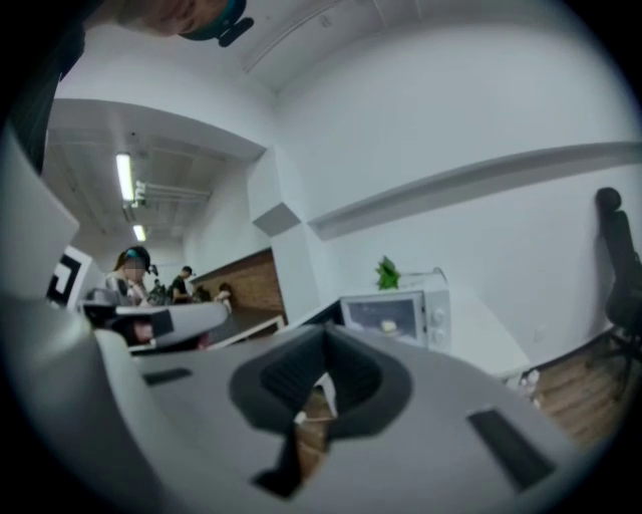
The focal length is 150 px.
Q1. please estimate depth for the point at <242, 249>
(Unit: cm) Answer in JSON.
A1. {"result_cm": 176.3}

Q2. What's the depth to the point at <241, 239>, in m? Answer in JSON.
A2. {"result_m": 1.764}

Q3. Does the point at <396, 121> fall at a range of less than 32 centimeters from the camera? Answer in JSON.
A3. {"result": false}

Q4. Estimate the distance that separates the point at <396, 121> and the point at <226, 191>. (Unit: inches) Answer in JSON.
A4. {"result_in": 94.3}

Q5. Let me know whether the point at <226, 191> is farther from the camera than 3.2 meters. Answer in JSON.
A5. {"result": false}

